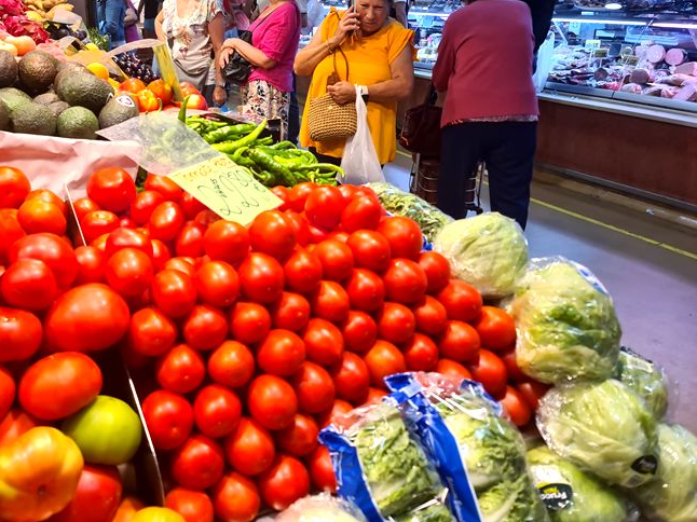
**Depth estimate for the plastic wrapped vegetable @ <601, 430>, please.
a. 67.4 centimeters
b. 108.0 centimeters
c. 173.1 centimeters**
b

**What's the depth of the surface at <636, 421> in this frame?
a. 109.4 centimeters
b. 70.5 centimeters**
a

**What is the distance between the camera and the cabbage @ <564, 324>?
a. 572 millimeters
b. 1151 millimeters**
b

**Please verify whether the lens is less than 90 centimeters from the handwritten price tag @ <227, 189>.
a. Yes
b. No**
b

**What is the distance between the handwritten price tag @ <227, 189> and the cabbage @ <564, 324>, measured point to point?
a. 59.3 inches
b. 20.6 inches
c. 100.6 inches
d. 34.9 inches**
b

